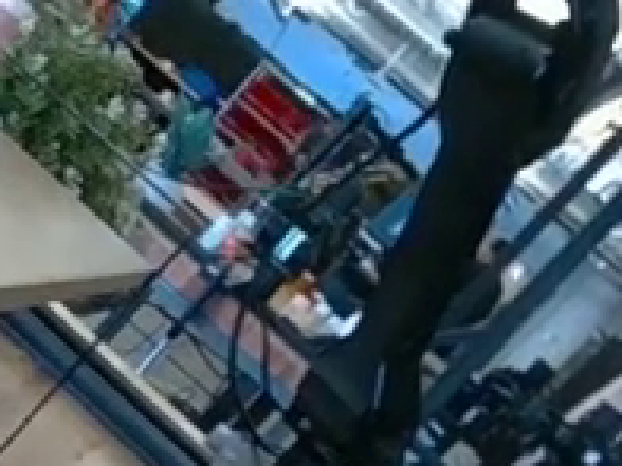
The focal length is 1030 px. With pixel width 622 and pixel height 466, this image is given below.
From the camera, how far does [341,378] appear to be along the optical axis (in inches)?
28.92

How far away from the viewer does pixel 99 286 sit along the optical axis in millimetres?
433

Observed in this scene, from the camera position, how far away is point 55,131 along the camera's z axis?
637mm

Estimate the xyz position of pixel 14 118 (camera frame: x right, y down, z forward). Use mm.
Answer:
(-182, -71, 618)

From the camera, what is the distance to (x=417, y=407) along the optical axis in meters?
0.75

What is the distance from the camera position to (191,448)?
2.615ft

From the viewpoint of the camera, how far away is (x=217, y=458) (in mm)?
808

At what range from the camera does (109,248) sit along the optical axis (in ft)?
1.61

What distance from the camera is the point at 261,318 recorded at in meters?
1.85

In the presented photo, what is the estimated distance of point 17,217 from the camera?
15.78 inches
